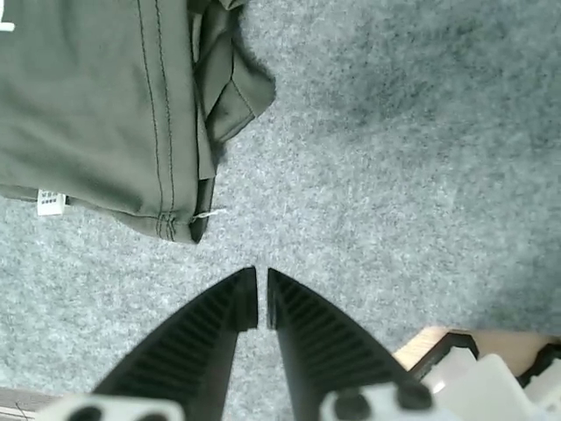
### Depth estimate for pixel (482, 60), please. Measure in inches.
~7.2 inches.

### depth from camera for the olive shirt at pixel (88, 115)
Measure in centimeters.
~16.7 centimeters.

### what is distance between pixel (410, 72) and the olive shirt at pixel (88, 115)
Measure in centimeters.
~14.6 centimeters.

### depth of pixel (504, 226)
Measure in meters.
~0.205 meters.

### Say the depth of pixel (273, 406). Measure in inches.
~10.1 inches.

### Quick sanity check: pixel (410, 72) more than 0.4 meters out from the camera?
Nope.

